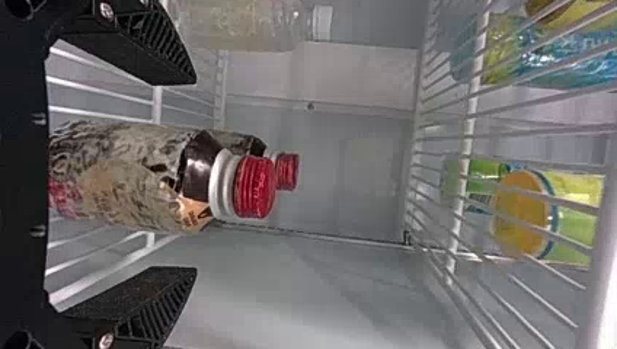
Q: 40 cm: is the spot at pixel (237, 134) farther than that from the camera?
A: No.
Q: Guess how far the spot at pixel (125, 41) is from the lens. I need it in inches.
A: 5.2 in.
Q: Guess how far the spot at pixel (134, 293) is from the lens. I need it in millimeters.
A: 140 mm.
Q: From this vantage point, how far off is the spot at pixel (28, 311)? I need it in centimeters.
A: 7.6 cm.
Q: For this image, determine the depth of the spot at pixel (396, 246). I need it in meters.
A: 0.423 m.
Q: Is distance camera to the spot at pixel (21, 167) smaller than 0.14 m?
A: Yes.
